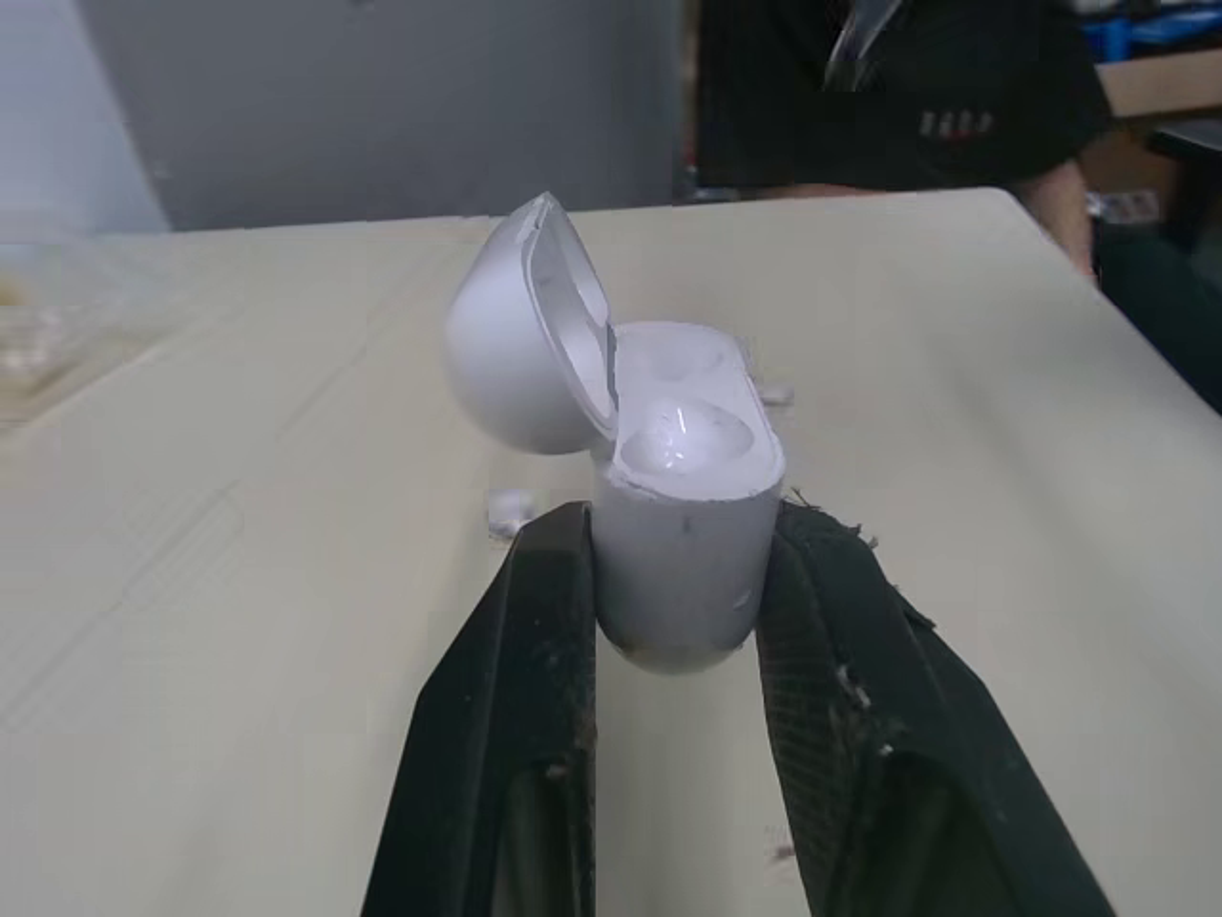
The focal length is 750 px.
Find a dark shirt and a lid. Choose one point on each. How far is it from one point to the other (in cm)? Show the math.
Dark shirt: pixel (982, 94), depth ~ 82.2 cm
Lid: pixel (527, 329), depth ~ 7.5 cm
Gap in the image plane ~ 57.9 cm
Depth gap = 82.2 - 7.5 = 74.7 cm
Straight-line distance = sqrt(gap in the image plane**2 + depth gap**2) = sqrt(57.9**2 + 74.7**2) = 94.5 cm
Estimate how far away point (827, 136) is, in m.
0.824
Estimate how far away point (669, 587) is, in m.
0.078
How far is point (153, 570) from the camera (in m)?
0.274
